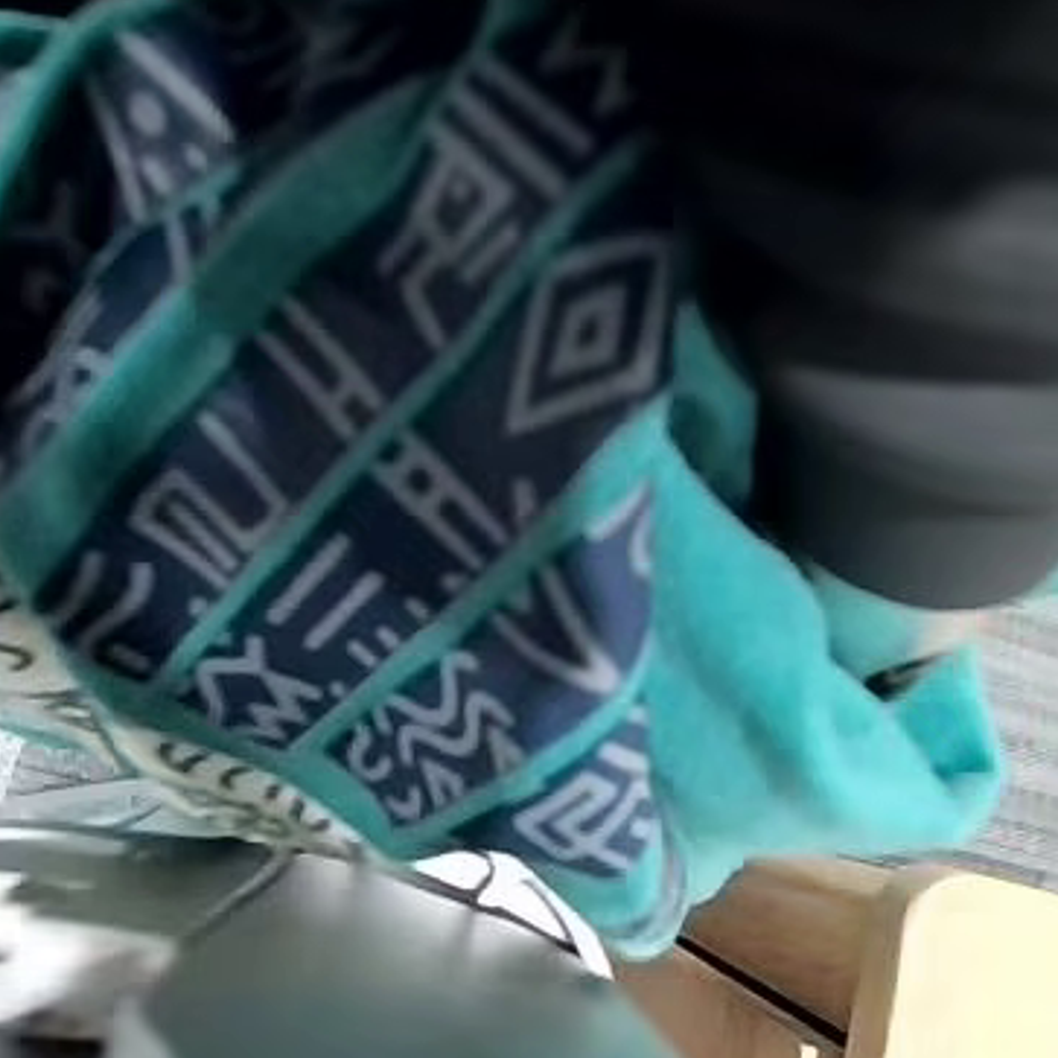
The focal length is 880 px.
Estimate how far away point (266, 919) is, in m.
0.080
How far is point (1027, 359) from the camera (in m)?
0.062
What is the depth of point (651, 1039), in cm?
8.7
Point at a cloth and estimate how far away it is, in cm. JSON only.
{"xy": [217, 345], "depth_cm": 6.0}
